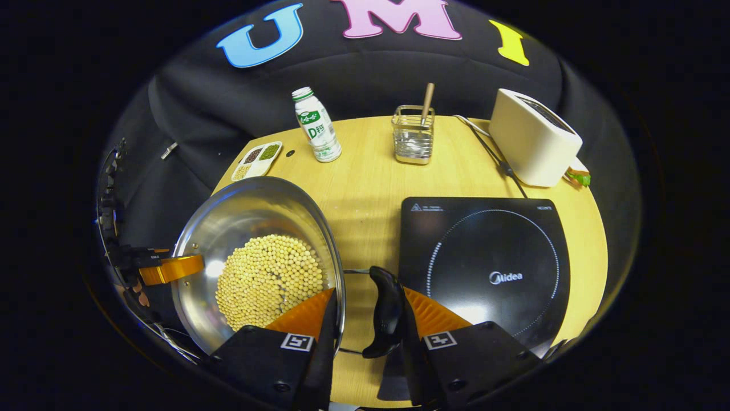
1. Is the counter located at 365,188 nearer to the point the photo was taken from than point 439,268?
nope
2. Camera-wise, the black induction cooktop located at 485,274 or the pot located at 244,211, which is closer?
the black induction cooktop
3. What distance separates the white drink bottle located at 316,134 from the camera? No need to be exact.
340 millimeters
4. The white drink bottle located at 316,134 to point 429,182, how far? No need to be exact.
250 millimeters
5. Find the depth of point 362,298. No need to be exact.
227 millimeters
6. From this vantage point, how far off is point 429,182? No need to be exact.
331 millimeters
7. i need the depth for point 451,206
No need to be exact.
238 millimeters
8. Camera distance of point 453,94? No need to be exact.
480 millimeters
